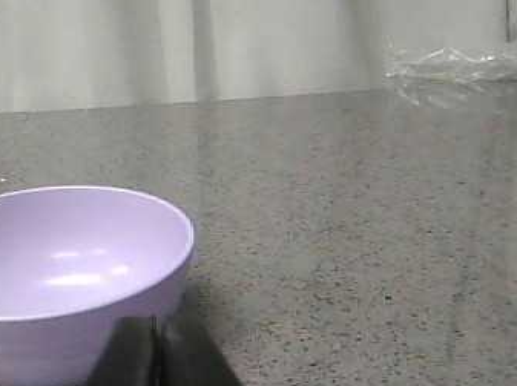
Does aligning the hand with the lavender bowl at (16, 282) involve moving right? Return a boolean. False
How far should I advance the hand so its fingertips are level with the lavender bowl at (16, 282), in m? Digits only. 0.239
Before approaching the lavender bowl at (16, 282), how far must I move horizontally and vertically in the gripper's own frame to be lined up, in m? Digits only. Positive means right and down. -0.070, 0.112
